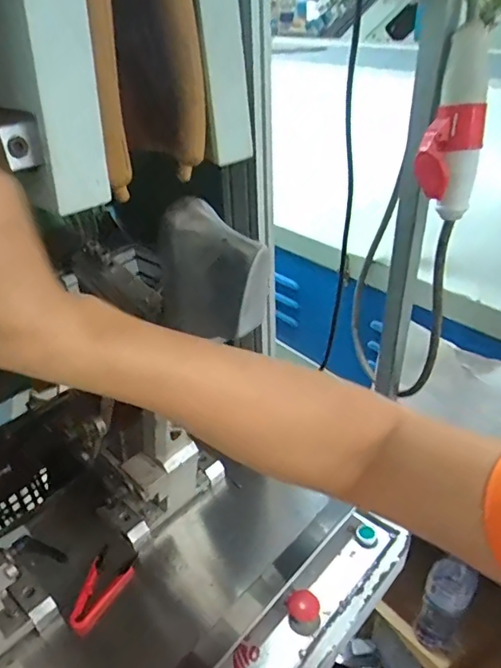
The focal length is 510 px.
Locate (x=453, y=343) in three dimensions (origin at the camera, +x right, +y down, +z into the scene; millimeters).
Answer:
(331, 16, 842)

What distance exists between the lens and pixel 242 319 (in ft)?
1.43

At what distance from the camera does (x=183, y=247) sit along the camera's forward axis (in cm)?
42.9

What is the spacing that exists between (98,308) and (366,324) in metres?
0.79

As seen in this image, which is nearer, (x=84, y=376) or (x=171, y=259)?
(x=84, y=376)

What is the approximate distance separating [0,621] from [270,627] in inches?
12.78

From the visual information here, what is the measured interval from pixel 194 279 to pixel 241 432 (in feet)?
0.54

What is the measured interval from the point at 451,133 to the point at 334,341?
20.00 inches

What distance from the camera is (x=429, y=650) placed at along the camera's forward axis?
1.10 m

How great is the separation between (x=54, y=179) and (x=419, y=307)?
2.204 ft

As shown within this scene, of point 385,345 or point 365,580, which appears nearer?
point 365,580

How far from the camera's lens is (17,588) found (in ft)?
2.06

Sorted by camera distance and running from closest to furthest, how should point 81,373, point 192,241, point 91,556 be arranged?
point 81,373 < point 192,241 < point 91,556

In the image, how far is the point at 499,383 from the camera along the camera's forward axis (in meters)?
0.81

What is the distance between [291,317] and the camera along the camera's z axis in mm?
1169

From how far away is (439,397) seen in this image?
900 mm

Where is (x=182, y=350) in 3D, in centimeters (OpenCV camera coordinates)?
(-3.9, 1.0, 29.3)

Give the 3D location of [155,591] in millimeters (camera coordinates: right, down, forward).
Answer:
(-157, 425, 822)

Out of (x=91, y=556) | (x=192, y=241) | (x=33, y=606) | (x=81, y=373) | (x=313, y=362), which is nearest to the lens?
(x=81, y=373)

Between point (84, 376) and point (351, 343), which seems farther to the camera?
point (351, 343)

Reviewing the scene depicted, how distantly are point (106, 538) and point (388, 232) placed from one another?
2.187 ft

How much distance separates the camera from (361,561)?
68.8 centimetres

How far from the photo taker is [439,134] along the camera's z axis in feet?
1.92
